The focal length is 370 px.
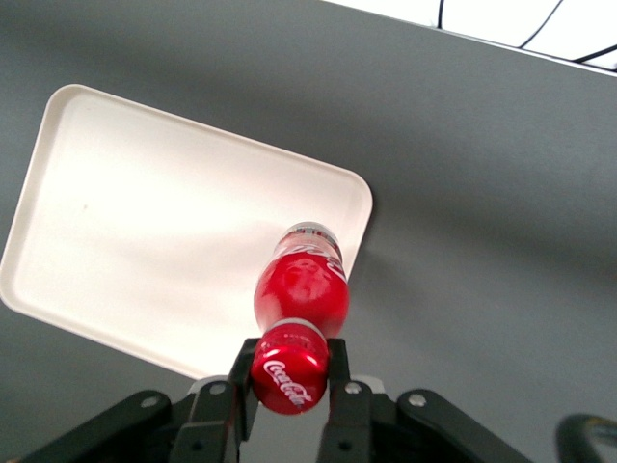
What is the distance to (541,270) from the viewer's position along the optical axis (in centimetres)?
38.4

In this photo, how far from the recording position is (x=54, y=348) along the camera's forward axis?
418mm

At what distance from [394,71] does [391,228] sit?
0.16 metres

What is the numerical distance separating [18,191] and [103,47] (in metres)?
0.19

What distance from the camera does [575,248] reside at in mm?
381

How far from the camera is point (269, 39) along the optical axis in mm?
394

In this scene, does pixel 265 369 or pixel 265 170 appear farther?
pixel 265 170

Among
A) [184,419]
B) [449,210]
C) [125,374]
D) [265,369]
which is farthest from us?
[125,374]

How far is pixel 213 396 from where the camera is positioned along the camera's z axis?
10.5cm

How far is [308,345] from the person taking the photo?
12.4cm

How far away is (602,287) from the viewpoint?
0.38m

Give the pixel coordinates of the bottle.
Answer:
(299, 285)

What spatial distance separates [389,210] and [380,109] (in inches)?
4.20

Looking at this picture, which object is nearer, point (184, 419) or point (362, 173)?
point (184, 419)

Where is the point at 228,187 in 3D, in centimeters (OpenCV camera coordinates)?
(-9.0, -4.8, 40.0)

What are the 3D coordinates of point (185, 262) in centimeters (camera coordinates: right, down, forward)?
(-13.9, 3.4, 40.6)

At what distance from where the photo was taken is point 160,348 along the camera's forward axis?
0.41 m

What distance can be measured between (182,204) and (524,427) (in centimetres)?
43.7
